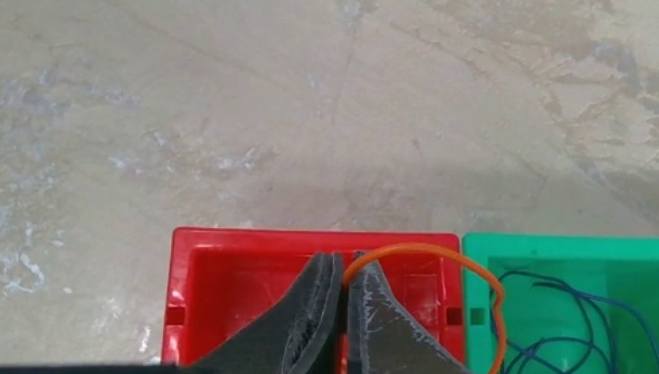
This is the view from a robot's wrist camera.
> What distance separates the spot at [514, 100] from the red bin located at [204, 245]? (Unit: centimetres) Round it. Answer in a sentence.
The estimated distance from the red bin located at [204, 245] to the spot at [514, 100] is 21 centimeters.
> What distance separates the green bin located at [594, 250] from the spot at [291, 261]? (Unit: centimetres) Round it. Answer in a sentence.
The estimated distance from the spot at [291, 261] to the green bin located at [594, 250] is 13 centimeters.
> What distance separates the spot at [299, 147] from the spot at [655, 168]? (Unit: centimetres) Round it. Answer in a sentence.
The estimated distance from the spot at [655, 168] to the spot at [299, 147] is 22 centimeters.
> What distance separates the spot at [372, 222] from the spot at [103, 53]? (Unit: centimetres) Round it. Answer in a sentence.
The estimated distance from the spot at [103, 53] to the spot at [372, 222] is 18 centimeters.
